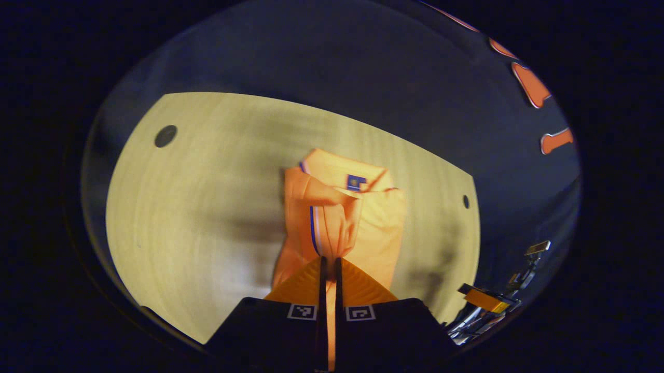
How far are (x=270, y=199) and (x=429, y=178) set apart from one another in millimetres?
352

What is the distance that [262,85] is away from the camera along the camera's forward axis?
241 mm

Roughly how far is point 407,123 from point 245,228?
0.376 meters

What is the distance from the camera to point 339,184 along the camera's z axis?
10.21 inches

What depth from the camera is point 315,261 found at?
0.136 metres

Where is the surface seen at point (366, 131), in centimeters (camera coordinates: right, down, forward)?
(7.3, -14.2, 33.2)

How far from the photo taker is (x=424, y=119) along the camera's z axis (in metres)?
0.279

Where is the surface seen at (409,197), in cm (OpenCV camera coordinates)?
(15.3, 1.7, 30.6)

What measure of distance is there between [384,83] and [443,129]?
0.187 m

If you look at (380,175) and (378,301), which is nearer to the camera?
(378,301)

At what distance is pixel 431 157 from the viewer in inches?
15.25

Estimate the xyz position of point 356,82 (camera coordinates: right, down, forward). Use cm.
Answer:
(4.1, -20.9, 22.4)

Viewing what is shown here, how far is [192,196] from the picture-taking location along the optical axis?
18.5 centimetres

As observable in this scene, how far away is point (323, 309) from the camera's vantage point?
7.0 centimetres

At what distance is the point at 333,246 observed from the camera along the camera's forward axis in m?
0.148

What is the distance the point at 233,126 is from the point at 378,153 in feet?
0.954

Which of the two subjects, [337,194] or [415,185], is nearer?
[337,194]

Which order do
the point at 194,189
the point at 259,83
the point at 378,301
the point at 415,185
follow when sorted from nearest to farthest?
the point at 378,301 → the point at 194,189 → the point at 259,83 → the point at 415,185

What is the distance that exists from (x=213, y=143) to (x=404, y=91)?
0.347 metres

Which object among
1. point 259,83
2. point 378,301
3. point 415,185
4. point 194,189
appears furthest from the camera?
point 415,185

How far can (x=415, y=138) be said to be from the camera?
352 millimetres

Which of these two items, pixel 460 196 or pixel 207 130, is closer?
pixel 207 130
